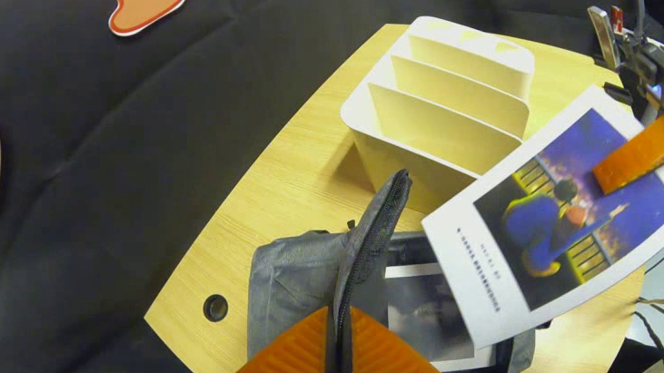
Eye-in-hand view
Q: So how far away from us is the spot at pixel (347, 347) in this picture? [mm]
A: The camera is 98 millimeters from the spot at pixel (347, 347).
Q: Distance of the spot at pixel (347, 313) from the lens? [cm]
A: 12.3 centimeters or so.
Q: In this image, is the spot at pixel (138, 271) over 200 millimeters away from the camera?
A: Yes.
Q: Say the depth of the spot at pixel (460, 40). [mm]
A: 437 millimeters from the camera.
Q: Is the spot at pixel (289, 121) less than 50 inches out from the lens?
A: Yes.
